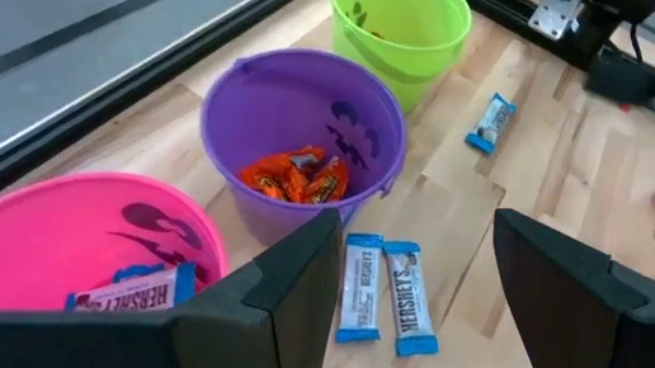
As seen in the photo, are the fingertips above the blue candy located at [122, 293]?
Yes.
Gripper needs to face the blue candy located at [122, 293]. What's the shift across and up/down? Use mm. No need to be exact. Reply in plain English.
That's 189mm left and 131mm down.
